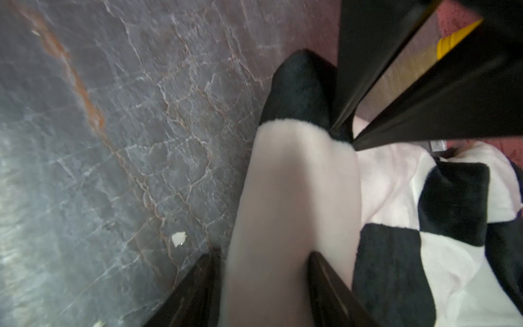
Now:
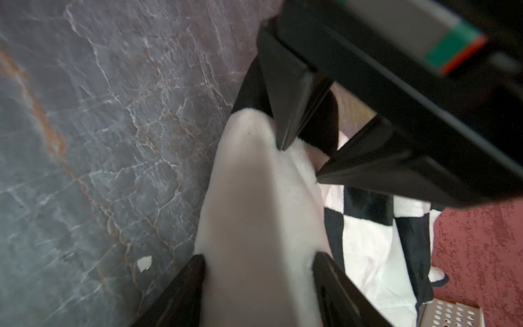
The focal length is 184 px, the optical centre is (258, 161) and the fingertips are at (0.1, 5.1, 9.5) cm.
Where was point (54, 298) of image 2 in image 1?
[99, 263]
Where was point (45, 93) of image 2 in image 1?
[86, 72]
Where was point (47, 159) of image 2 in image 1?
[89, 132]
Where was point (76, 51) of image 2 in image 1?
[111, 31]
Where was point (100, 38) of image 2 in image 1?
[131, 17]
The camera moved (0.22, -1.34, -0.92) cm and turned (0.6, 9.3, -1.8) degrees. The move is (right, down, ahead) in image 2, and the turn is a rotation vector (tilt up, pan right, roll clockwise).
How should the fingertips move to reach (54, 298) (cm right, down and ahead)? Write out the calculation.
Same point in image 1: (99, 263)
Lens distortion: small
Corrected for the turn = (99, 263) rotated by (-0.6, -9.3, 1.8) degrees = (32, 278)
Parallax in x = 32 - 54 = -22 px
Pixels from centre = 32 - 258 = -226 px
Depth = (focal length · move right - pixels from centre · move ahead) / parallax = (184 · 0.22 - (-226) · (-0.92)) / (-22) = (40.48 - 207.92) / (-22) = -167.44 / (-22) = 7.6 cm
Right of the camera ≈ -8.5 cm
Down from the camera ≈ 5.3 cm
Offset = (right, down, depth) - fingertips = (-8.5, 5.3, 7.6) - (0.1, 5.1, 9.5) = (-8.6, 0.2, -1.9) cm
Between the fingers? no
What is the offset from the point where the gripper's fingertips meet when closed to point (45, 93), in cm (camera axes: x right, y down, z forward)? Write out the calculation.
Same point in image 1: (86, 72)
Lens distortion: small
Corrected for the turn = (86, 72) rotated by (-0.6, -9.3, 1.8) degrees = (24, 51)
Parallax in y = 51 - 93 = -42 px
Pixels from centre = 51 - 161 = -110 px
Depth = (focal length · move down - pixels from centre · move ahead) / parallax = (184 · (-1.34) - (-110) · (-0.92)) / (-42) = (-246.56 - 101.2) / (-42) = -347.76 / (-42) = 8.3 cm
Right of the camera ≈ -9.6 cm
Down from the camera ≈ -2.8 cm
Offset = (right, down, depth) - fingertips = (-9.6, -2.8, 8.3) - (0.1, 5.1, 9.5) = (-9.7, -7.9, -1.2) cm
Between the fingers? no
